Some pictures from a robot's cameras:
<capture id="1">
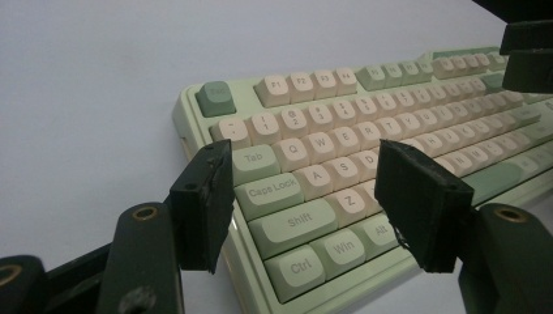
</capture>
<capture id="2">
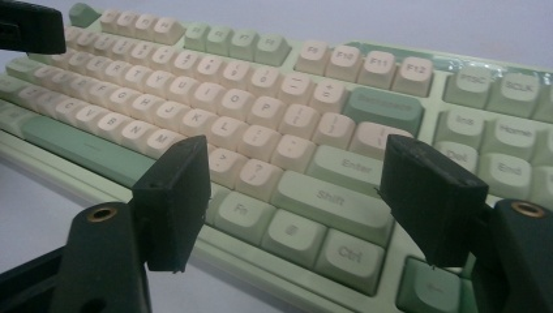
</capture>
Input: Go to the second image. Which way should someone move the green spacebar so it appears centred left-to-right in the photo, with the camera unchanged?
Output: right
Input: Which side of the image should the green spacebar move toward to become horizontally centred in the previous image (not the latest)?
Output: left
